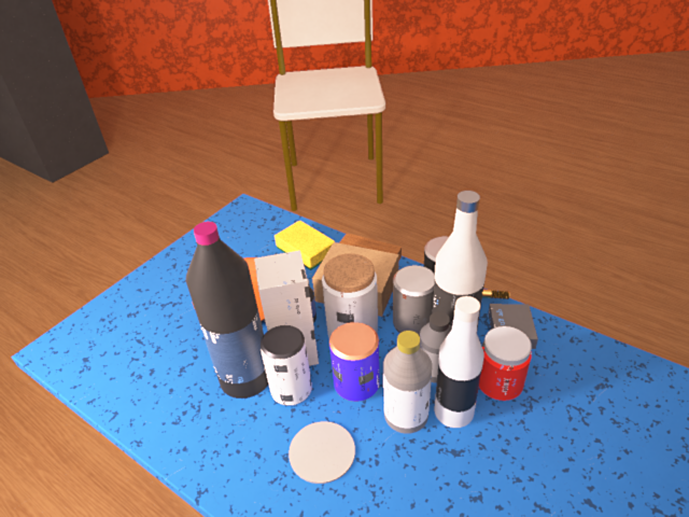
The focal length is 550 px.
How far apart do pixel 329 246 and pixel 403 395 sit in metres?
0.432

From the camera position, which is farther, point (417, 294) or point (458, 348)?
point (417, 294)

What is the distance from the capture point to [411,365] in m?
0.737

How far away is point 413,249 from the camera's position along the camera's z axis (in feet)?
7.131

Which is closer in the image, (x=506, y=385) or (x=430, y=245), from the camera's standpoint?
(x=506, y=385)

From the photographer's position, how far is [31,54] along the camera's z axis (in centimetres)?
242.3

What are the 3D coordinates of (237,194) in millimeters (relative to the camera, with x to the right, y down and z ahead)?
(-496, -297, 2543)

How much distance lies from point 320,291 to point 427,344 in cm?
25.9

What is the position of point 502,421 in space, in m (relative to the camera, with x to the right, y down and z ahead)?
(0.237, 0.245, 0.826)

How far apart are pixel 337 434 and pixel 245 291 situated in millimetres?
258

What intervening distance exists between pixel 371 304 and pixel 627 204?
1.864 meters

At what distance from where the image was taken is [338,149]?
2.811m

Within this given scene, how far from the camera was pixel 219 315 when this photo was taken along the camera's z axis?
0.757 meters

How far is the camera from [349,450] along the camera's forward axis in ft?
2.622

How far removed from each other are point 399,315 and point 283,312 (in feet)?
0.697

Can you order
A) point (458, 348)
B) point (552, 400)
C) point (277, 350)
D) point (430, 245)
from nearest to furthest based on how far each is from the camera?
point (458, 348), point (277, 350), point (552, 400), point (430, 245)

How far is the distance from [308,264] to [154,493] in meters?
0.835

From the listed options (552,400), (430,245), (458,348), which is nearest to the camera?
(458,348)

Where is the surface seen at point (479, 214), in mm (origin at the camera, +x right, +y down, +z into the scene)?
(571, -184, 2322)

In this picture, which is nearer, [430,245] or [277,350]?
[277,350]

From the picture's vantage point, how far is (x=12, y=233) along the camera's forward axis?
2.406 metres

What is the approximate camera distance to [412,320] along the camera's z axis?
36.49 inches

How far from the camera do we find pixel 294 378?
825 millimetres
